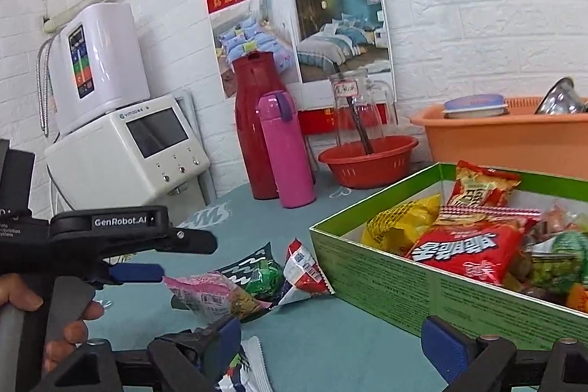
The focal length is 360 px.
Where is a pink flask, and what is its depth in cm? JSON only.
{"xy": [291, 170], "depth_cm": 57.2}
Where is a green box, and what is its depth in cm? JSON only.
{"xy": [400, 291], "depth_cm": 24.7}
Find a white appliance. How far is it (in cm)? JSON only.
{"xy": [137, 155], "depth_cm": 65.8}
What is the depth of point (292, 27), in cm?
63.7
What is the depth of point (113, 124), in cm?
62.3
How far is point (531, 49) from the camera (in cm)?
53.0
